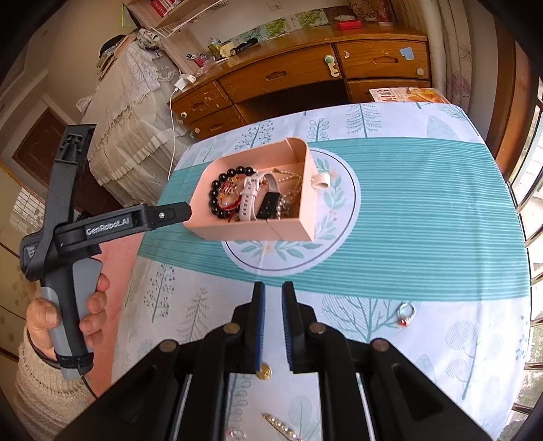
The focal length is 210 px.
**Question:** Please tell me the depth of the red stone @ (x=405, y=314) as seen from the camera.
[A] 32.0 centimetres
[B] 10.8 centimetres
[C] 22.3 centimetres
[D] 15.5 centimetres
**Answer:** [D] 15.5 centimetres

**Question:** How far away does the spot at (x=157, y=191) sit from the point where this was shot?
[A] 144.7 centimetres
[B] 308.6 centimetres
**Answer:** [A] 144.7 centimetres

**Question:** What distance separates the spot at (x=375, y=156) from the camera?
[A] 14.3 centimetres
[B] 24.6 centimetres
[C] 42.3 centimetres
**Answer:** [B] 24.6 centimetres

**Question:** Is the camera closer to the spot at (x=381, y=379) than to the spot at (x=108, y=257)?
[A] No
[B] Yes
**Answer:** [B] Yes

